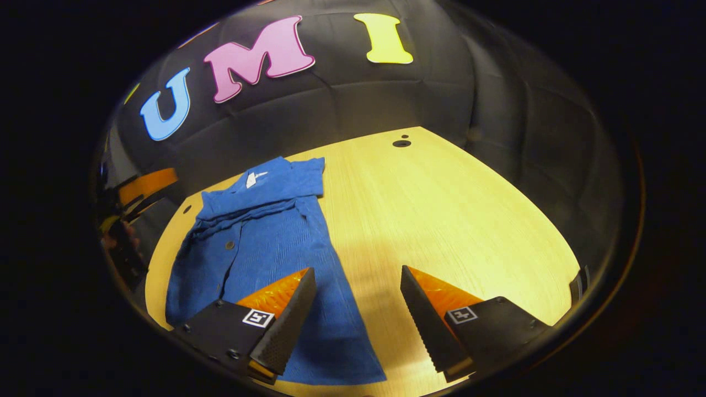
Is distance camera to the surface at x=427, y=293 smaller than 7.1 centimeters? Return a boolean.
False
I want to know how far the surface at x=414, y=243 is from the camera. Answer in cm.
22.1 centimeters.
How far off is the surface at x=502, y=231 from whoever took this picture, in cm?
18.9 centimeters.
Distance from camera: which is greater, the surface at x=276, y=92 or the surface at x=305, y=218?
The surface at x=276, y=92.
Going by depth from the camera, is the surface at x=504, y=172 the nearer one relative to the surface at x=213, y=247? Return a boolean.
False
